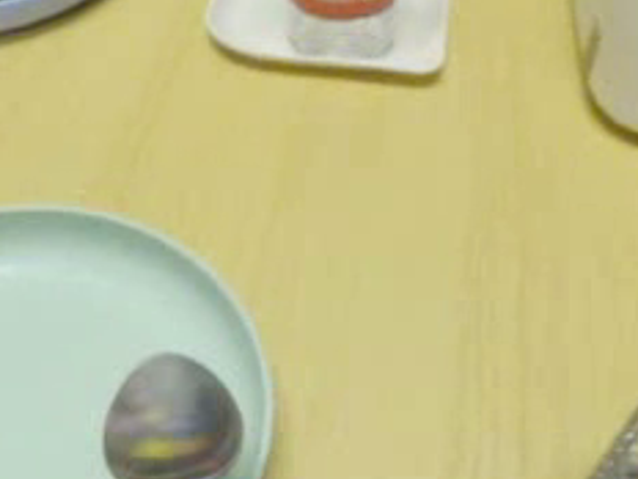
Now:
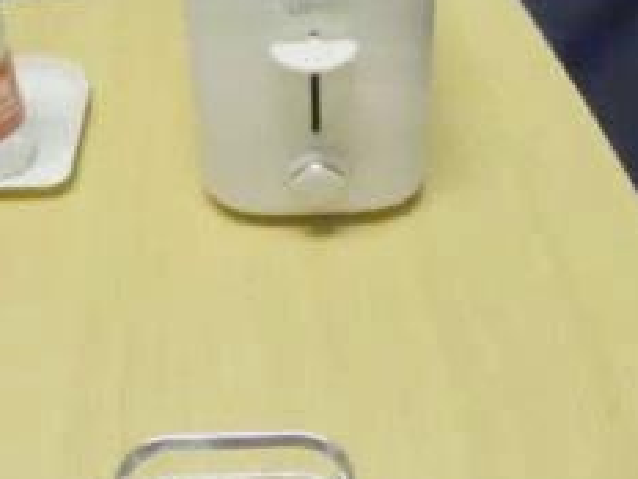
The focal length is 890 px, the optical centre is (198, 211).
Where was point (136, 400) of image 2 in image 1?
[530, 316]
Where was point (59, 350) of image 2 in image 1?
[444, 252]
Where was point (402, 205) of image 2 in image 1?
out of view
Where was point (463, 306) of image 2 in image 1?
out of view
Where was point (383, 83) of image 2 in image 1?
out of view
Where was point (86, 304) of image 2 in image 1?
[473, 205]
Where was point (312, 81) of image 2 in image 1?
out of view
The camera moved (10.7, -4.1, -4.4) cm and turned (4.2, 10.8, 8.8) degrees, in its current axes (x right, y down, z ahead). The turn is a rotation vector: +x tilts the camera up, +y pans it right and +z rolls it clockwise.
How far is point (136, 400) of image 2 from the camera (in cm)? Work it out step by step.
Match in image 1: (530, 316)
Lens distortion: too large to triangulate
Depth ~ 40.0 cm
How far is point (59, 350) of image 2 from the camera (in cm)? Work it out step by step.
Match in image 1: (444, 252)
Lens distortion: too large to triangulate
Depth ~ 42.8 cm
